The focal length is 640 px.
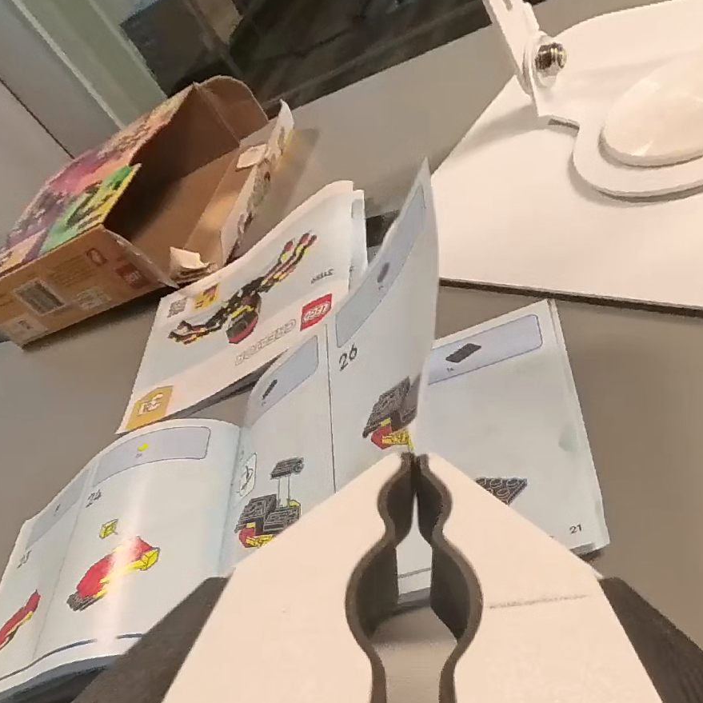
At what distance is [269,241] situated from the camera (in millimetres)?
363

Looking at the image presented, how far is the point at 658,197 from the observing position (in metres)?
0.230

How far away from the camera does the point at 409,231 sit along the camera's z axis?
18.9cm

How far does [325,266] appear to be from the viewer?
303 millimetres

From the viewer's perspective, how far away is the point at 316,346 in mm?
228

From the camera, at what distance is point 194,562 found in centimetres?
22.4

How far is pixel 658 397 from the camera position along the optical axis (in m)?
0.176

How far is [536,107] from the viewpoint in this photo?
0.302 m
